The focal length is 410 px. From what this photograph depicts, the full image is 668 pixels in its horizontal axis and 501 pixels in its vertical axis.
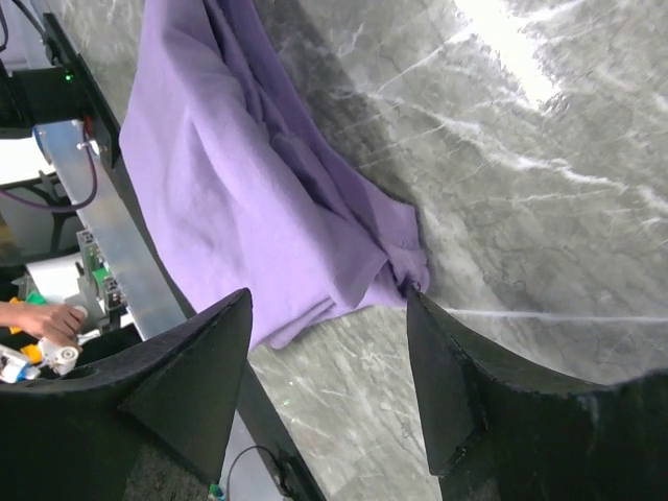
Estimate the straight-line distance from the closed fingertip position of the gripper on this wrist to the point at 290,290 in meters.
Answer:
0.100

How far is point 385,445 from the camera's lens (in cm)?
27.8

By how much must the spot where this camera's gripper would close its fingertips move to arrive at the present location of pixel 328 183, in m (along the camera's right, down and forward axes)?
(-0.001, -0.050, 0.050)

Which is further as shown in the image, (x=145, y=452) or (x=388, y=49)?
(x=388, y=49)

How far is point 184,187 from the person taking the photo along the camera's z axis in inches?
9.89

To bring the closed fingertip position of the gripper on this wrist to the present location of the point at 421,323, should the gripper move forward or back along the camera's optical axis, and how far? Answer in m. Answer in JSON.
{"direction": "back", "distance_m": 0.028}

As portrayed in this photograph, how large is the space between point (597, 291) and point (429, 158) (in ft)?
0.258

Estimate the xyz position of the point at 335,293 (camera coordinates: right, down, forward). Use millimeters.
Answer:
(-3, 19, 175)

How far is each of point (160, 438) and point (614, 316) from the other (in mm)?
139

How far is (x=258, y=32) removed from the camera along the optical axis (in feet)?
0.700

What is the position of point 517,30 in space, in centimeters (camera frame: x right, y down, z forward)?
(5.5, -6.8, 12.7)

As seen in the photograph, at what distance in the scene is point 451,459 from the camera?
88mm

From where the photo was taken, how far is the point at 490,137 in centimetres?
14.6

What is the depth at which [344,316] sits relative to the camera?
0.847 ft

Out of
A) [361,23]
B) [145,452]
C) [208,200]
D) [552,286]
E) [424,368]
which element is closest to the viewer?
[145,452]

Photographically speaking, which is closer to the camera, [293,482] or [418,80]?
[418,80]

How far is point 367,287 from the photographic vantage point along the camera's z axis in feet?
0.597

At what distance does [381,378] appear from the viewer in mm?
253

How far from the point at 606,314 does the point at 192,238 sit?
24.1 centimetres

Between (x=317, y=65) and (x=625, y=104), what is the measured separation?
133mm

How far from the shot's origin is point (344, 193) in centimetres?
20.2

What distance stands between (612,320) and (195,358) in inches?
5.19

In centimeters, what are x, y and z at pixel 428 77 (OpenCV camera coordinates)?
(3.3, -6.5, 15.6)

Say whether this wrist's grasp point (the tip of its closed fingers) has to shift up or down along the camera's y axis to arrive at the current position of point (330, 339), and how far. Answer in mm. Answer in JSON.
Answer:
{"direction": "down", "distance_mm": 44}

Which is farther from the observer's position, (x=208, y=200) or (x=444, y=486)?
(x=208, y=200)

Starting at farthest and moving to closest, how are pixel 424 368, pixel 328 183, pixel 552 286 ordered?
pixel 328 183 → pixel 552 286 → pixel 424 368

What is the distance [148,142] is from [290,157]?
0.480 ft
